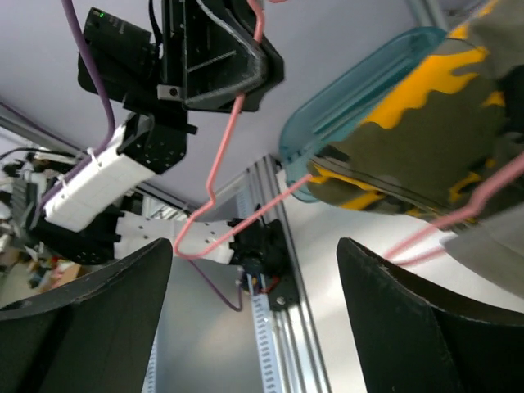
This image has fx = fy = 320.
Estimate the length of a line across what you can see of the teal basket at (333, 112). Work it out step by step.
Real span ≈ 36.2 cm
Edge pixels: (281, 161), (423, 27)
Apparent span = √((423 − 281)² + (161 − 27)²) = 195 px
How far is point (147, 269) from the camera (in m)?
0.11
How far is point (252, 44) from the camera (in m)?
0.18
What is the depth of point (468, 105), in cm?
23.3
